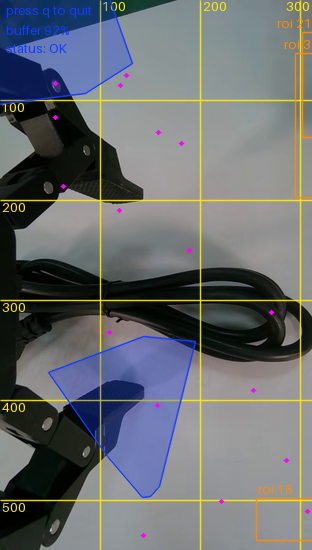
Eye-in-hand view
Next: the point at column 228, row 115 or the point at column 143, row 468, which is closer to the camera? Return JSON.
{"estimate": "point at column 143, row 468"}
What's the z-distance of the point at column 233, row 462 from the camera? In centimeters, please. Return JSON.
{"estimate_cm": 13.4}
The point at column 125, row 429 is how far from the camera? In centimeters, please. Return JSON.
{"estimate_cm": 15.3}
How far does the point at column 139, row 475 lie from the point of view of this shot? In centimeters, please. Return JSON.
{"estimate_cm": 14.4}
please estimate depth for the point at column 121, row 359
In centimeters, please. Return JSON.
{"estimate_cm": 16.7}
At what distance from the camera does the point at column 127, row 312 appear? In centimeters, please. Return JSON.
{"estimate_cm": 15.1}
